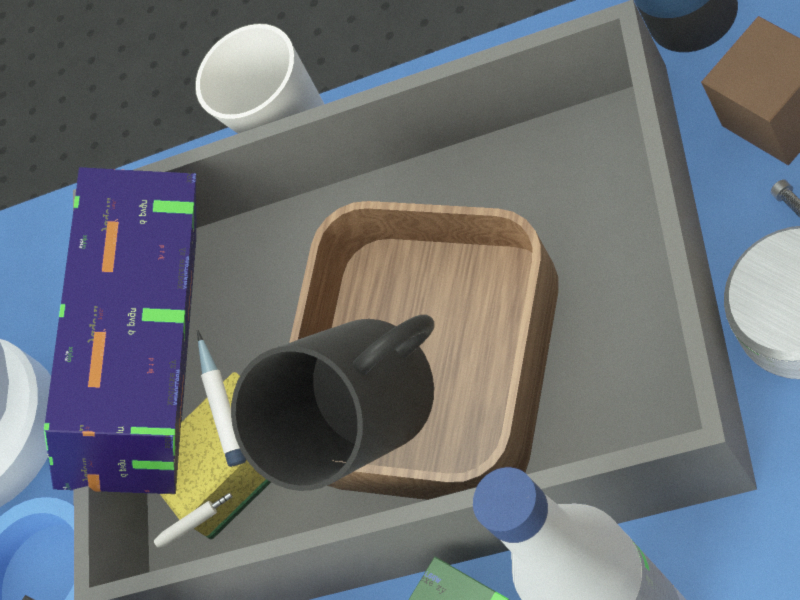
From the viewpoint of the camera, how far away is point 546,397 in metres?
1.046

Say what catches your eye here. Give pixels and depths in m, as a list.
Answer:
- plug (189, 522): 1.058 m
- bin (467, 339): 1.059 m

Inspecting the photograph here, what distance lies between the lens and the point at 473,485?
985mm

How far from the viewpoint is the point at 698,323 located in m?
0.946

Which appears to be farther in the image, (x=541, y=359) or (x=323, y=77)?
(x=323, y=77)

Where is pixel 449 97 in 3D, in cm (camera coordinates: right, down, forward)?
(3.2, -13.0, 111.0)

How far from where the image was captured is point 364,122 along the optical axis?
3.691 feet

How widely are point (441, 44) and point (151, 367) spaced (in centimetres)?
106.0

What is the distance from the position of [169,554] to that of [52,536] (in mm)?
97

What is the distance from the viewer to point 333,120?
1.120 meters

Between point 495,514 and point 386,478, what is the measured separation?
0.768ft

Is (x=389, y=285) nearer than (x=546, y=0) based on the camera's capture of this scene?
Yes

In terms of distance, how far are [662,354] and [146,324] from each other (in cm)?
31.4

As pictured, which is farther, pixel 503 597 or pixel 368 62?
pixel 368 62

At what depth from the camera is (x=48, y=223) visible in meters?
1.279

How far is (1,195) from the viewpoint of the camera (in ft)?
7.252

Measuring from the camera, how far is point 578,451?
3.353ft

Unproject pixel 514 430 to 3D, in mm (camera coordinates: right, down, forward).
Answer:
(65, 74, 985)
